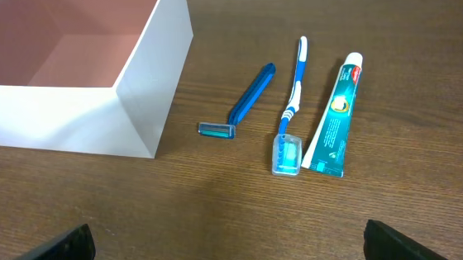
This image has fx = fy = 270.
Input: To make the blue razor located at 213,130's bounding box enclose the blue-and-white toothbrush located at 285,153 as well, do you extend it on the left or right side?
Output: Right.
Input: When the blue razor located at 213,130 is spotted before the blue-and-white toothbrush located at 285,153 during a straight side-to-side glance across the photo, toward which side, left or right, is the glance moving?
Output: Right.
